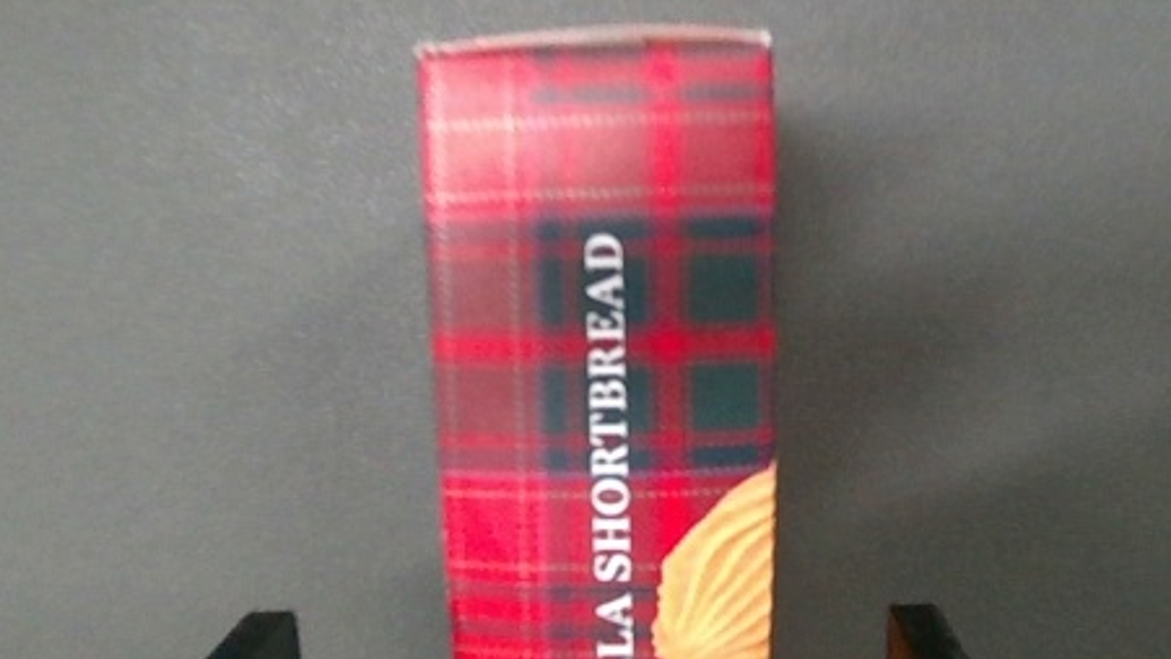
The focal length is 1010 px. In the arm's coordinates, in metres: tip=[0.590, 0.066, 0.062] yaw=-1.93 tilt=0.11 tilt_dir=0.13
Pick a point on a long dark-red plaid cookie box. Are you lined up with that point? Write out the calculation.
Long dark-red plaid cookie box: at (603, 463)
Spot straight below the gripper: (587, 616)
Offset right in the picture: about 0.008 m
Offset up in the picture: about 0.037 m
Picture right, in the arm's axes = (cos(yaw), sin(yaw)) = (cos(-1.93), sin(-1.93)) = (-0.352, -0.936)
Picture up, in the arm's axes = (-sin(yaw), cos(yaw)) = (0.936, -0.352)
Move = offset right * picture right + offset up * picture up = 0.008 * (-0.352, -0.936) + 0.037 * (0.936, -0.352) = (0.032, -0.021) m
Target = tip + move = (0.590, 0.066) + (0.032, -0.021) = (0.622, 0.045) m
Distance to move = sqrt(0.032^2 + (-0.021)^2) = 0.038 m
Lined up (within 0.02 m)? 0.038 >= 0.02, so no
